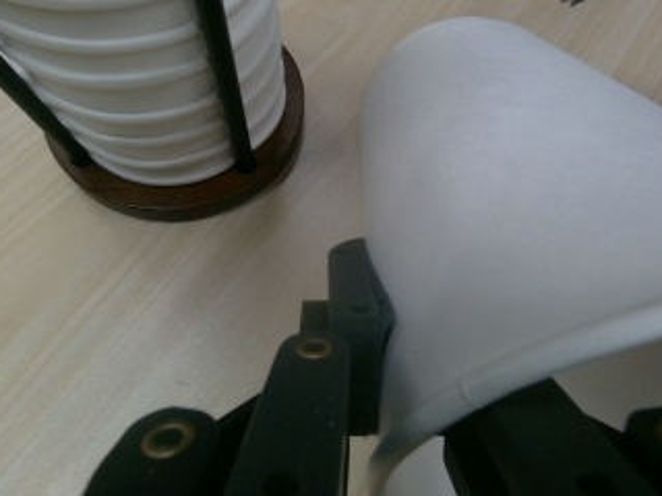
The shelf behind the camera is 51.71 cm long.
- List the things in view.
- A black gripper, a white cup-like object and a ribbed white object with dark rods and a round base, on a wood-grain surface.
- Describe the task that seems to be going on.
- A gripper seems to be grasping or handling a white, cup-like object by its rim.
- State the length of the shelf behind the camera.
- 51.71 cm
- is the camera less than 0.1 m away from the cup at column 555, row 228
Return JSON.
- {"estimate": true}
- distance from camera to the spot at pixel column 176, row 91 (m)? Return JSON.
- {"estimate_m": 0.13}
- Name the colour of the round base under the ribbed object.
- Dark brown
